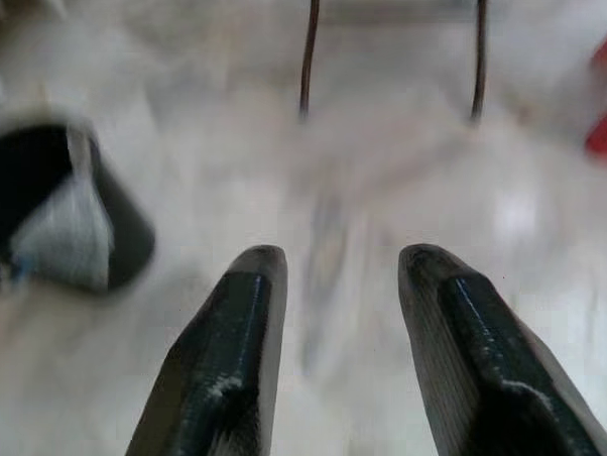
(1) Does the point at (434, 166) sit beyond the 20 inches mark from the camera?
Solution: yes
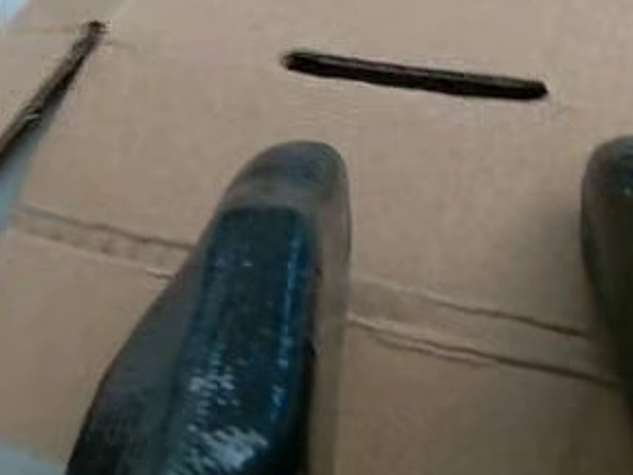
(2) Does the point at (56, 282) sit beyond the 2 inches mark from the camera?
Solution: yes
